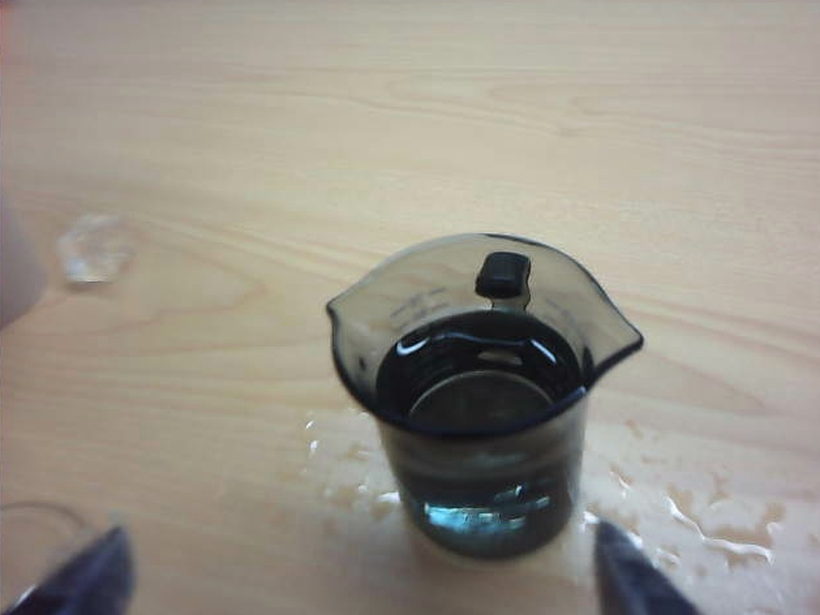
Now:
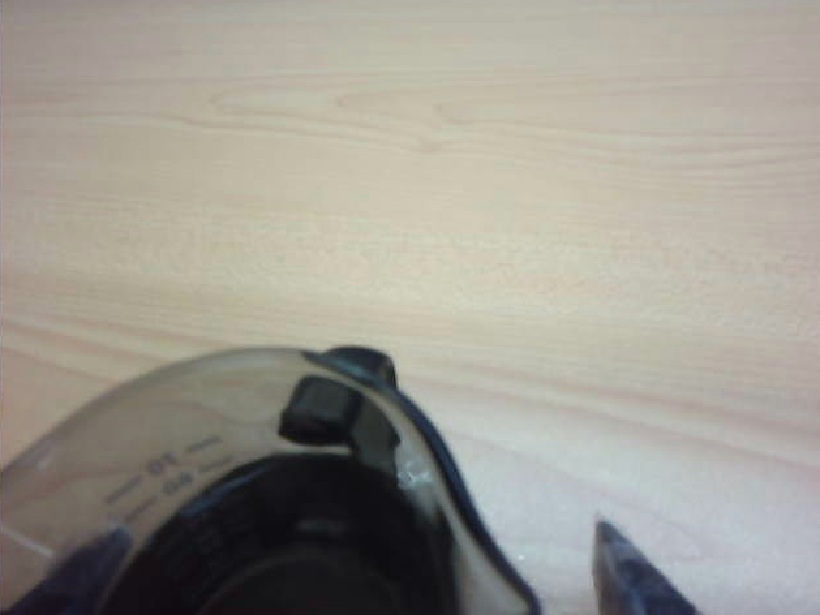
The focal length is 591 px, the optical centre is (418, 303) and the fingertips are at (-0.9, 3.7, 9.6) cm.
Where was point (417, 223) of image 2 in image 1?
[558, 189]
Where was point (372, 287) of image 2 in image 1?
[523, 232]
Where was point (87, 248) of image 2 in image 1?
[307, 193]
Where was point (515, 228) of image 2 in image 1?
[636, 196]
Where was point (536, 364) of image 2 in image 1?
[648, 290]
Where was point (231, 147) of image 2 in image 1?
[410, 126]
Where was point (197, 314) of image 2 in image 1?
[392, 242]
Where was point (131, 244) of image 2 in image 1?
[339, 192]
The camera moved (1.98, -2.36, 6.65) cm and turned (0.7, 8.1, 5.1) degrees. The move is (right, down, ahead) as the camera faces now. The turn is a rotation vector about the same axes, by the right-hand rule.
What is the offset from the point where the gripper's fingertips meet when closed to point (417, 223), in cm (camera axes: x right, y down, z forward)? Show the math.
Match in image 1: (558, 189)
Lens distortion: small
Corrected for the turn = (558, 189) rotated by (-0.7, -8.1, -5.1) degrees = (462, 191)
Shift in x = 462 - 417 = 45 px
Pixels from centre = 462 - 418 = 44 px
Depth = (focal length · move right - pixels from centre · move ahead) / shift = (591 · 1.98 - 44 · 6.65) / 45 = (1170.18 - 292.6) / 45 = 877.58 / 45 = 19.5 cm
Right of the camera = (x - centre x) · depth / focal length = (417 - 418) · 19.5 / 591 = 0.0 cm
Down from the camera = (y - centre y) · depth / focal length = (223 - 303) · 19.5 / 591 = -2.6 cm
From the fingertips = (right, down, depth) - fingertips = (0.0, -2.6, 19.5) - (-0.9, 3.7, 9.6) = (0.9, -6.3, 9.9) cm
Between the fingers? no
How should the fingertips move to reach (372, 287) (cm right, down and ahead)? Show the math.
Match in image 1: (523, 232)
Lens distortion: small
Corrected for the turn = (523, 232) rotated by (-0.7, -8.1, -5.1) degrees = (432, 235)
Shift in x = 432 - 372 = 60 px
Pixels from centre = 432 - 418 = 14 px
Depth = (focal length · move right - pixels from centre · move ahead) / shift = (591 · 1.98 - 14 · 6.65) / 60 = (1170.18 - 93.1) / 60 = 1077.08 / 60 = 18.0 cm
Right of the camera = (x - centre x) · depth / focal length = (372 - 418) · 18.0 / 591 = -1.4 cm
Down from the camera = (y - centre y) · depth / focal length = (287 - 303) · 18.0 / 591 = -0.5 cm
From the fingertips = (right, down, depth) - fingertips = (-1.4, -0.5, 18.0) - (-0.9, 3.7, 9.6) = (-0.5, -4.2, 8.4) cm
Between the fingers? no
